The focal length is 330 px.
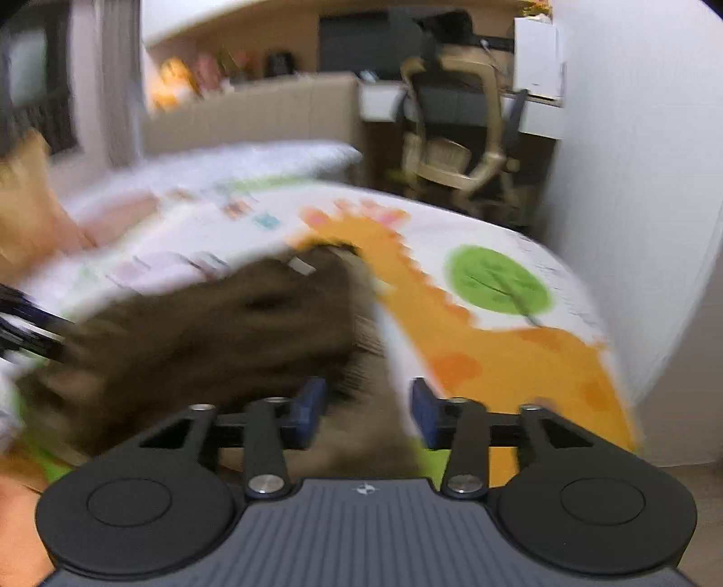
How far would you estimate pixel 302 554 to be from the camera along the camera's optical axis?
0.130 ft

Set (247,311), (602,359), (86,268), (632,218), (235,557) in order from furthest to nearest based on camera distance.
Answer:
(632,218)
(86,268)
(602,359)
(247,311)
(235,557)

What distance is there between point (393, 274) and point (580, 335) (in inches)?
9.50

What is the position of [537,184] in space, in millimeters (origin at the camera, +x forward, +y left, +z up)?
(1480, -865, 606)

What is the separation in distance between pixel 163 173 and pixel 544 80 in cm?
176.9

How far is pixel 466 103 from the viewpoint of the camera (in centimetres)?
118.6

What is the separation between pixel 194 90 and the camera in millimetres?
1745

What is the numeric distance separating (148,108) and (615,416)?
2566 millimetres

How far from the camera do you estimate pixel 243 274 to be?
28.0 centimetres

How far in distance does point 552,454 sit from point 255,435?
68mm

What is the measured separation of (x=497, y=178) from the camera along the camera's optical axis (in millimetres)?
1094

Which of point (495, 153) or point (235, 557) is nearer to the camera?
point (235, 557)

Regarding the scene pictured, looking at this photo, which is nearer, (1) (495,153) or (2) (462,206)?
(1) (495,153)

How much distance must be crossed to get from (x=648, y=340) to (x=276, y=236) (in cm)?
75.9

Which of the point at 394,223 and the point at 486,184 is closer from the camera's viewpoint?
the point at 394,223

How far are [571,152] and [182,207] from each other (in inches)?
52.82

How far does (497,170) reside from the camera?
3.446ft

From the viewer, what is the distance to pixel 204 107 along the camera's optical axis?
4.785 ft

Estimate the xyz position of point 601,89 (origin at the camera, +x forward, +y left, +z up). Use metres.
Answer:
(0.701, -0.734, 0.672)

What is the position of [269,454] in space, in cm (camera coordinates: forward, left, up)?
(6.6, 2.1, -3.2)

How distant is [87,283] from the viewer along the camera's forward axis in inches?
17.27

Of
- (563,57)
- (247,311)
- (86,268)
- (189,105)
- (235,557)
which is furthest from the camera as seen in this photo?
(189,105)

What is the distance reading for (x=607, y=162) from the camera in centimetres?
74.6
